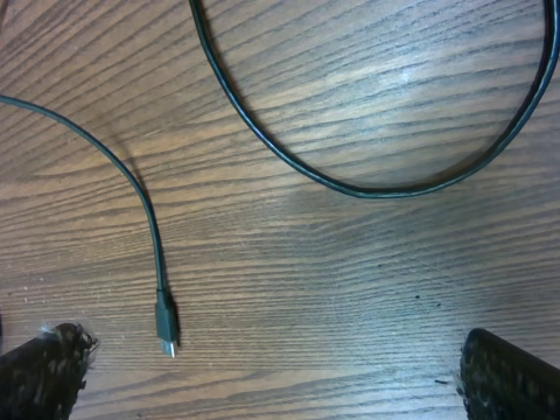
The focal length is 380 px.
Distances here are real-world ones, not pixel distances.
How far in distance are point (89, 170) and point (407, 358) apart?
0.23 metres

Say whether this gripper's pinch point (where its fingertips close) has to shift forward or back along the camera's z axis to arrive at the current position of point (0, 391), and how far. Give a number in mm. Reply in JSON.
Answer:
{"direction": "back", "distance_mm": 30}

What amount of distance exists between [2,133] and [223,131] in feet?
0.59

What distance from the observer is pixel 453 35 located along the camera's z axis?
0.17 metres

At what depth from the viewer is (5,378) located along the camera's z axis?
6.7 cm

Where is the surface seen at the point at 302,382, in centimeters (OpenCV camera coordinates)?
(1.4, 10.8, 23.7)

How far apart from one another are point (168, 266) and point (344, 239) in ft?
0.39

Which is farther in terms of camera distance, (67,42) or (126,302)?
(126,302)

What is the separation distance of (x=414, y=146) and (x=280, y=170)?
0.07 metres

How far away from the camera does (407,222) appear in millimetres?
192

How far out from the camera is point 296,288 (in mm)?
222

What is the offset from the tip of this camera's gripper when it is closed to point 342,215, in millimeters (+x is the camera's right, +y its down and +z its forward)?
(34, -32, 108)

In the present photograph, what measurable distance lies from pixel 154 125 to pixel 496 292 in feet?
0.68

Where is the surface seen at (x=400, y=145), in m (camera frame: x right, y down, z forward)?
(0.059, -0.032, 0.184)

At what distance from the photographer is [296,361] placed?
23.5cm

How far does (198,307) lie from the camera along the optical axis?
25.0 centimetres

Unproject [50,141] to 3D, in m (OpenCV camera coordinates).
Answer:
(-0.158, -0.047, 0.259)

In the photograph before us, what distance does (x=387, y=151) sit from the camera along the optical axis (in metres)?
0.19

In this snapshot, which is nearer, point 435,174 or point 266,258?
point 435,174

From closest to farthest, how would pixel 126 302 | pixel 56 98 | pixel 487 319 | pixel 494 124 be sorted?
pixel 494 124 < pixel 487 319 < pixel 56 98 < pixel 126 302

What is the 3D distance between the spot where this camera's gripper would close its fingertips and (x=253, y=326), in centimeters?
15.1

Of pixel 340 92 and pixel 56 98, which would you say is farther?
pixel 56 98

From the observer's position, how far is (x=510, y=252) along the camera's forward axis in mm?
179

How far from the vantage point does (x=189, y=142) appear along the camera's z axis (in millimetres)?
223

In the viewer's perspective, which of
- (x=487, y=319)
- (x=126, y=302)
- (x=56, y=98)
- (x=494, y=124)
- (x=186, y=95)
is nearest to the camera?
(x=494, y=124)

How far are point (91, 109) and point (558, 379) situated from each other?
0.26 m

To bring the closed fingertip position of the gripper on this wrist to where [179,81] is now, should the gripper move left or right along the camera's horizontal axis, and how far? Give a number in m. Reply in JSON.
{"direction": "left", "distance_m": 0.057}
